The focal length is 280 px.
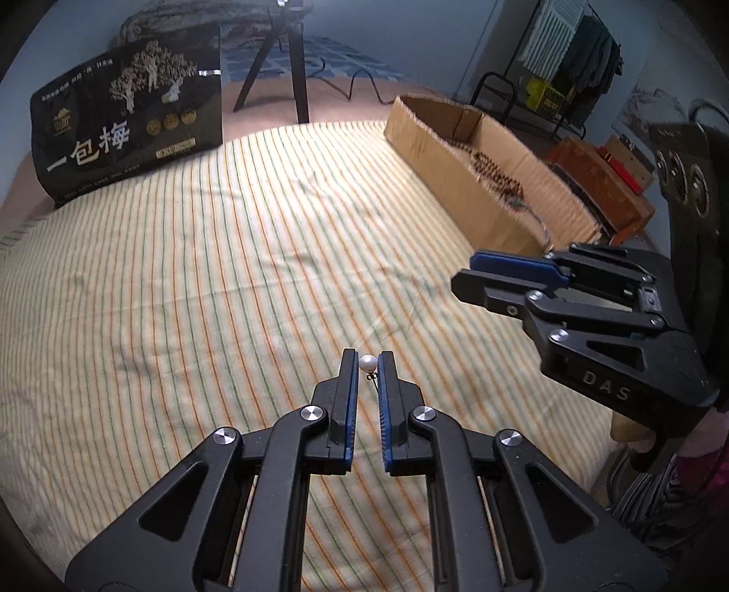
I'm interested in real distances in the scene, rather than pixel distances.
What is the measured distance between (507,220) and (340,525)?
23.4cm

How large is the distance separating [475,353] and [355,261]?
0.110 meters

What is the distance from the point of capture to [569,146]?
1157 mm

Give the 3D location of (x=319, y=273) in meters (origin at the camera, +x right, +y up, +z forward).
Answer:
(-0.032, 0.010, 0.193)

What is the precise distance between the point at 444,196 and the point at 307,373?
0.206 meters

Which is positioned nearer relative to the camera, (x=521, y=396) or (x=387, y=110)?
(x=521, y=396)

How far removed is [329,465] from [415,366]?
11.7 cm

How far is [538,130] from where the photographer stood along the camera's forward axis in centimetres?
199.2

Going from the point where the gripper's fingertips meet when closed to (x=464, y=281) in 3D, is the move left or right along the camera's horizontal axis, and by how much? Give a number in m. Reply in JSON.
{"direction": "right", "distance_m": 0.052}

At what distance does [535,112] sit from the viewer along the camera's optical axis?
152.9 cm

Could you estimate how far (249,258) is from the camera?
186 millimetres

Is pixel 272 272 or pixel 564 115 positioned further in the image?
pixel 564 115

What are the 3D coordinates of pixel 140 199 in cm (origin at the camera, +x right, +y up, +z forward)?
(-21.1, 8.3, 19.1)

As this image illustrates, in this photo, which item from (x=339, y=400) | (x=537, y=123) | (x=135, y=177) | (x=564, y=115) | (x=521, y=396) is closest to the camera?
(x=339, y=400)

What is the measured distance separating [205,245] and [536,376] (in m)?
0.277

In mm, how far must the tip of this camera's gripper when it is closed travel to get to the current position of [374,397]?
39

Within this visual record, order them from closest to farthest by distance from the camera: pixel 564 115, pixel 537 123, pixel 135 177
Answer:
pixel 135 177, pixel 564 115, pixel 537 123

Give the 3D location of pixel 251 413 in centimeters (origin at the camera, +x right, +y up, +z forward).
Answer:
(-6.3, -6.9, 13.5)

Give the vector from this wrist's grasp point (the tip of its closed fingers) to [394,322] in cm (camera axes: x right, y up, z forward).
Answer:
(2.0, 1.2, 5.6)

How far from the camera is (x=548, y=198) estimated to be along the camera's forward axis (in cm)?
29.8

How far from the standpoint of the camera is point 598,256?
0.404 ft

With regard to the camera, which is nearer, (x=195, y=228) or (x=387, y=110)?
(x=195, y=228)

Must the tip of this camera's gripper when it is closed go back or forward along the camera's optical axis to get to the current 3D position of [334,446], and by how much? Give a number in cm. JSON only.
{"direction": "back", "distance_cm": 6.5}

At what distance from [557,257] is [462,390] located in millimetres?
104

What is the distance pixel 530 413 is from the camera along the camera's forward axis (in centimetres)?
16.9

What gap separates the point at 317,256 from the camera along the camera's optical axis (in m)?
0.200

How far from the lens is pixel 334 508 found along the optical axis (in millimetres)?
116
